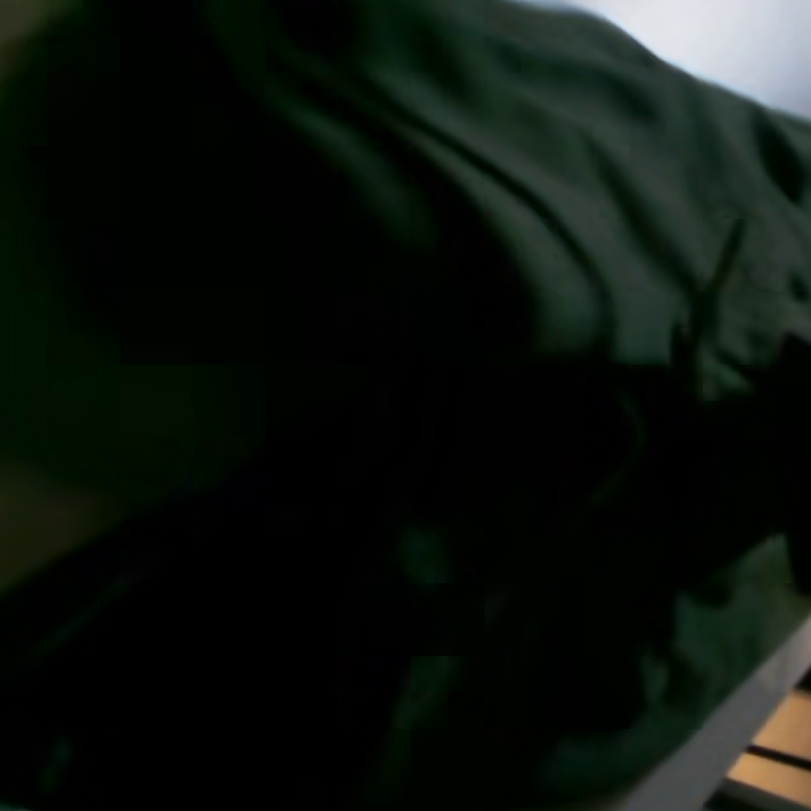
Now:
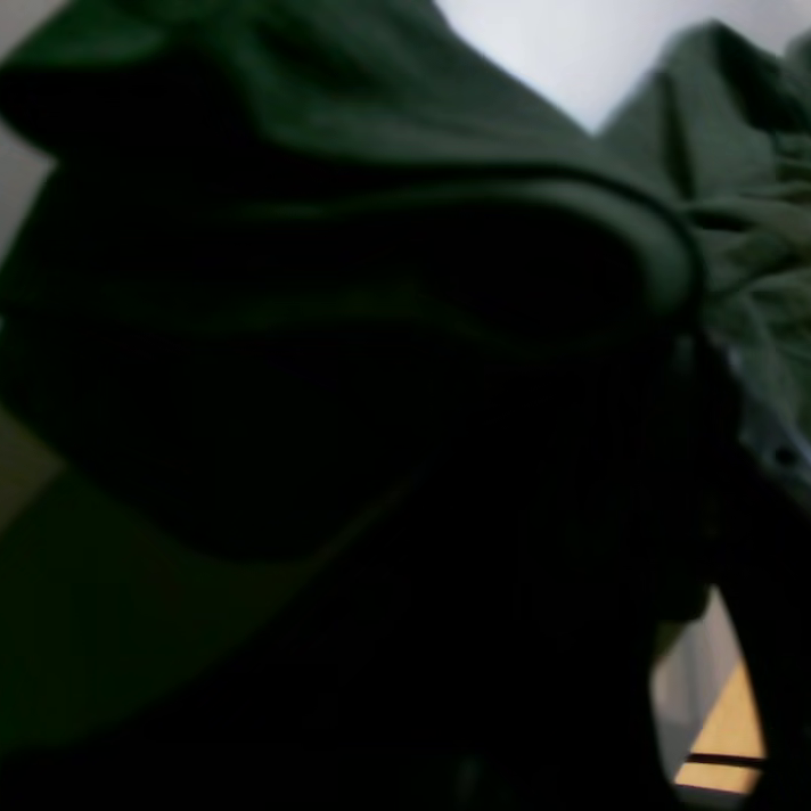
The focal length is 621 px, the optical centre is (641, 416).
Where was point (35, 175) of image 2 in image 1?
out of view
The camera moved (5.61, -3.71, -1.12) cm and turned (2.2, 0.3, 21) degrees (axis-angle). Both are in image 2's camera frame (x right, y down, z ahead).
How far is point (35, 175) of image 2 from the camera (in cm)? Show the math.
Match in image 1: out of view, so can't triangulate
Estimated depth: about 12.0 cm
